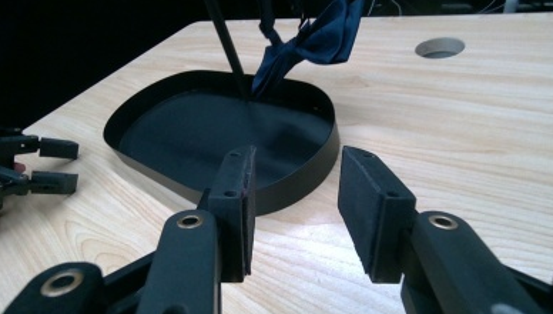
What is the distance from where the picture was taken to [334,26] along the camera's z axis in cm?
21.6

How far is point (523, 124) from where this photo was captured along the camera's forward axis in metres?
0.238

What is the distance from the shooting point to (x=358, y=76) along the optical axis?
1.155 ft

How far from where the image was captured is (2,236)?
312 mm

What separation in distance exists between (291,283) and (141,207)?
16.6 centimetres

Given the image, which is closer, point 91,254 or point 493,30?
point 91,254

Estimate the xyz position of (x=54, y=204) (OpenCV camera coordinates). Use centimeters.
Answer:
(-23.9, 5.2, 32.8)

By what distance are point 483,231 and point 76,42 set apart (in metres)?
1.189

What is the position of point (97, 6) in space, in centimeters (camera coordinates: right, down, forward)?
(-60.1, -50.5, 103.2)

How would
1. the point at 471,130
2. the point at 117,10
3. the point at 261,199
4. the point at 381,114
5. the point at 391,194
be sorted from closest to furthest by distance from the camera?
the point at 391,194, the point at 261,199, the point at 471,130, the point at 381,114, the point at 117,10

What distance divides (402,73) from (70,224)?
37.0 cm

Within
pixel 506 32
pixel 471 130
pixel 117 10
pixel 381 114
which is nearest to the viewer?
pixel 471 130

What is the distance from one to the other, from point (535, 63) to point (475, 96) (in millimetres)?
69

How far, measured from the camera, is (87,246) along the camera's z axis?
0.268 meters

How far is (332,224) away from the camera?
21.8cm

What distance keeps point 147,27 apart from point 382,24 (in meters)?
1.073

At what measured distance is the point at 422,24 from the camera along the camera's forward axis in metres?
0.399

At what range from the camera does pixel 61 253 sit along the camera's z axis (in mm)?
270

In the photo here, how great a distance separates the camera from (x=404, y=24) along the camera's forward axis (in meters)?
0.413

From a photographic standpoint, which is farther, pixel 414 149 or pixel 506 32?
pixel 506 32

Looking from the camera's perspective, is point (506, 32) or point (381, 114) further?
point (506, 32)

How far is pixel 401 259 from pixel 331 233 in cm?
14.1

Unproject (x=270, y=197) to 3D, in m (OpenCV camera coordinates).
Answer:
(-0.005, 0.030, 0.227)
